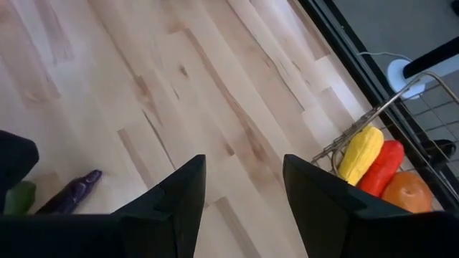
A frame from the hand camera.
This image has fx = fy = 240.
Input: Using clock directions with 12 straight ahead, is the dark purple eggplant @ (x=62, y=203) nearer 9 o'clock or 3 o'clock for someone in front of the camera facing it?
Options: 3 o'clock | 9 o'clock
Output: 3 o'clock
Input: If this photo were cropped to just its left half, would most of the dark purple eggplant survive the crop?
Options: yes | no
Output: yes
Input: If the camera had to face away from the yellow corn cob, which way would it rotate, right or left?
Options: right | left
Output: left
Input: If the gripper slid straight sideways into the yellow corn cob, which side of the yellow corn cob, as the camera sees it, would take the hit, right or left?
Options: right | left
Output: left
